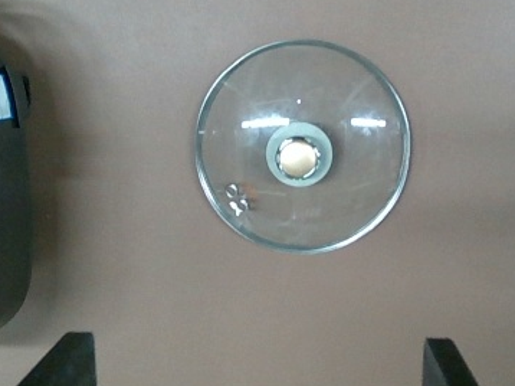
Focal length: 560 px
axial distance tip to the lid at column 304, row 147	40.4 centimeters.
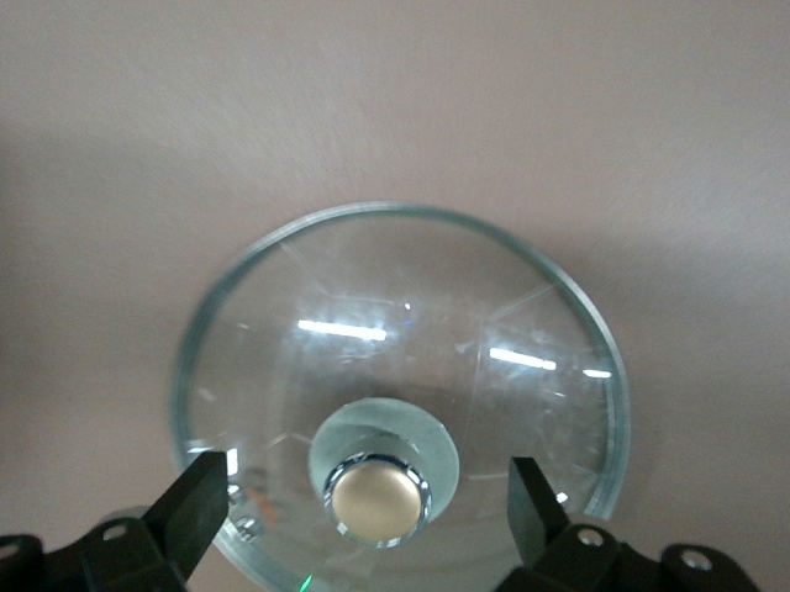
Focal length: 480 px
axial distance tip to the lid at column 372, row 321	8.4 centimeters.
